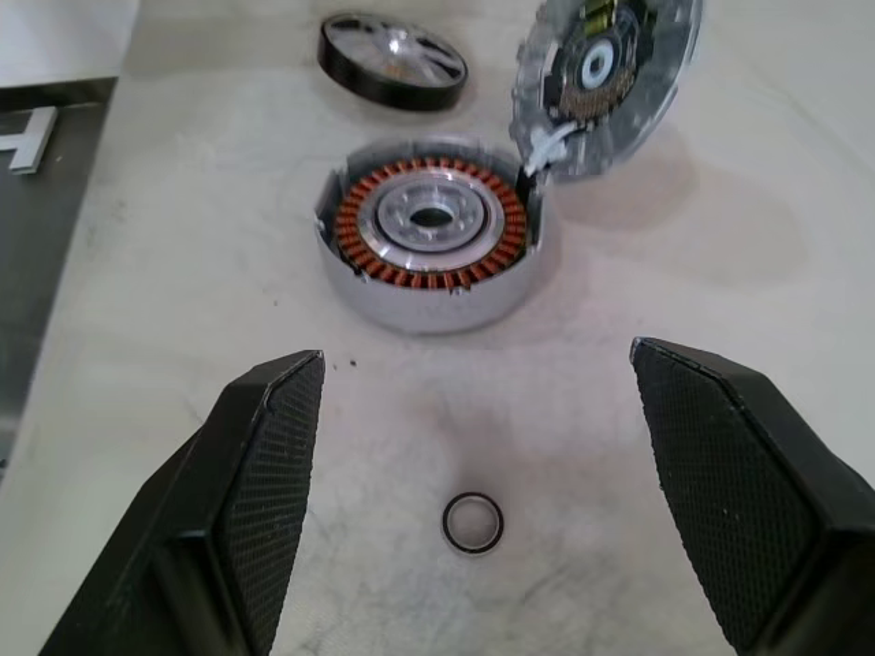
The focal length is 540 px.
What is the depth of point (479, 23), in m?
0.353
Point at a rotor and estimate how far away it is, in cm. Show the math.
Location: (391, 59)
Opposite edges: (319, 41), (463, 84)
Size in the image = √((463 − 319)² + (84 − 41)²) = 150 px
True size ≈ 7.9 cm
Distance = focal length × true size / size in the image = 540 × 7.9 / 150 = 28.4 cm
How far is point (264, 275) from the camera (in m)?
0.225
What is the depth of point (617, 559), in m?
0.157
